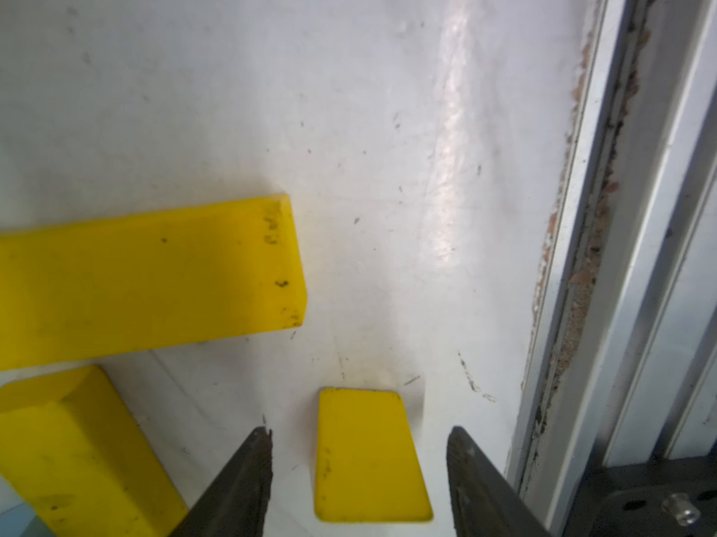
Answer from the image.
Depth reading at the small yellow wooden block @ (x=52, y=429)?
~80mm.
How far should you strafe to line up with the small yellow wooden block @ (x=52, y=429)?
Left 80mm.
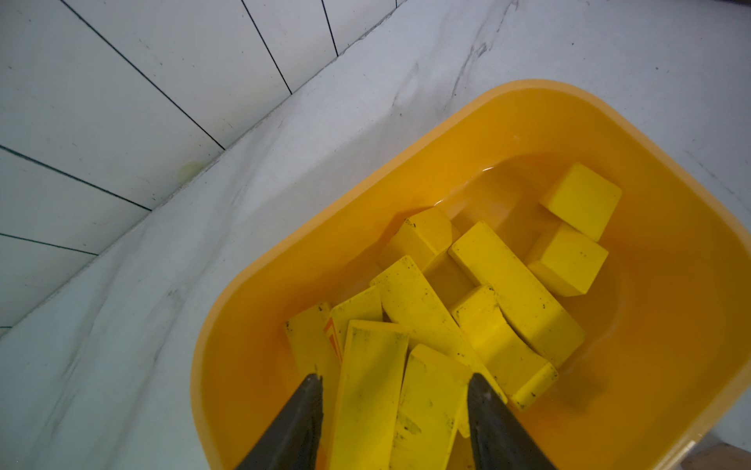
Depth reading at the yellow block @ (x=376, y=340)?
~131mm.
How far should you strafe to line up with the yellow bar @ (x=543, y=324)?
Right 93mm.
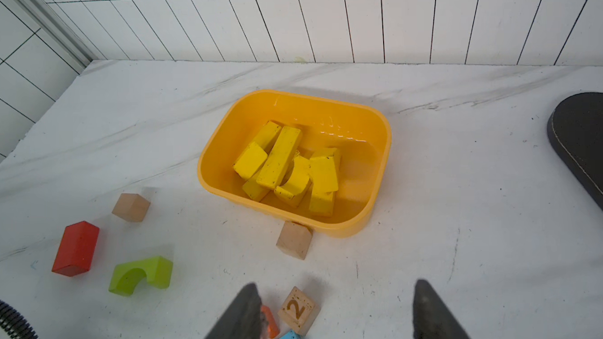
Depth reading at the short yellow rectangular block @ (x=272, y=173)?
~411mm.
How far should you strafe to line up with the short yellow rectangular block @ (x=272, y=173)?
Left 86mm.
